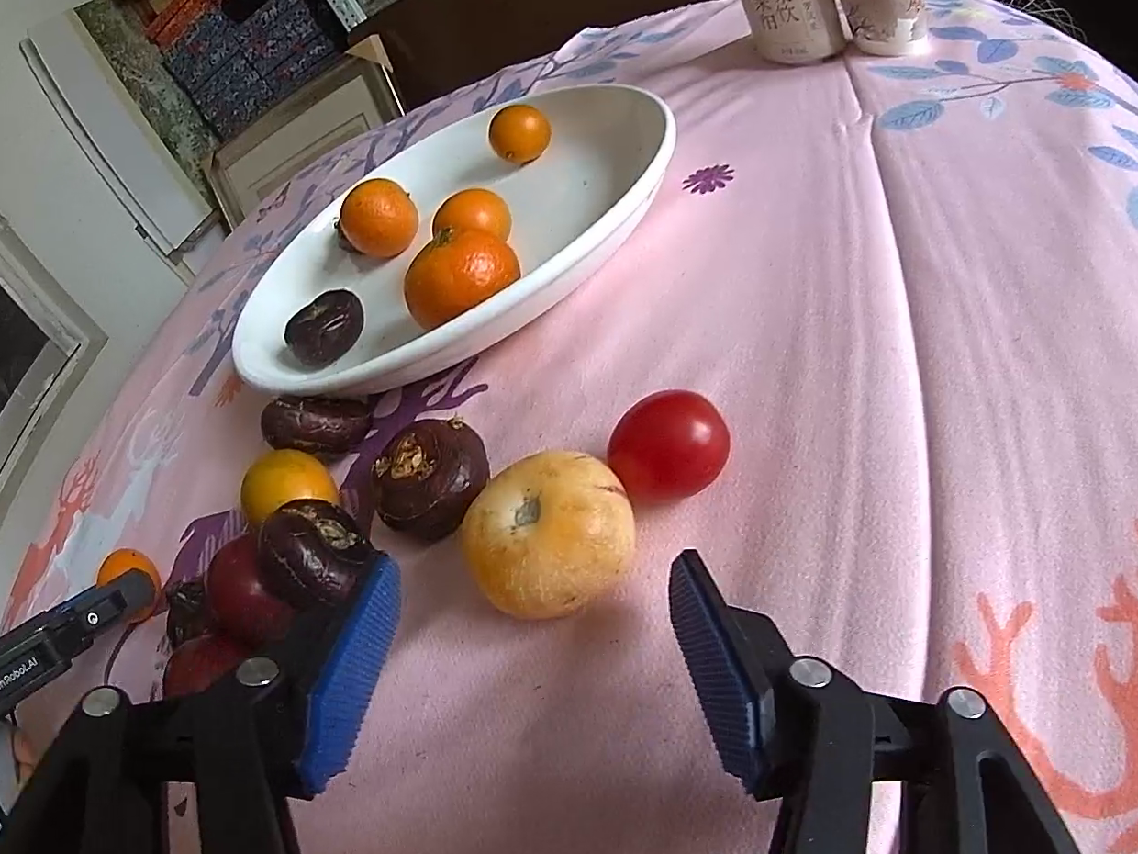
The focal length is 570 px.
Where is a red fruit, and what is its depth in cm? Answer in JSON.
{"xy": [669, 445], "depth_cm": 13.5}
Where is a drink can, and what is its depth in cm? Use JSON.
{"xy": [782, 0], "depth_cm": 25.2}
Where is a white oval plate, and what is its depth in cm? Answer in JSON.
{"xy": [580, 188], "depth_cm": 27.0}
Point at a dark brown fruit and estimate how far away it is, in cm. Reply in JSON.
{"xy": [325, 328], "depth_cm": 24.7}
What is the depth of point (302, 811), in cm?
13.1
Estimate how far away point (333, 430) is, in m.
0.206
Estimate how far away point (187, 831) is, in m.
0.136
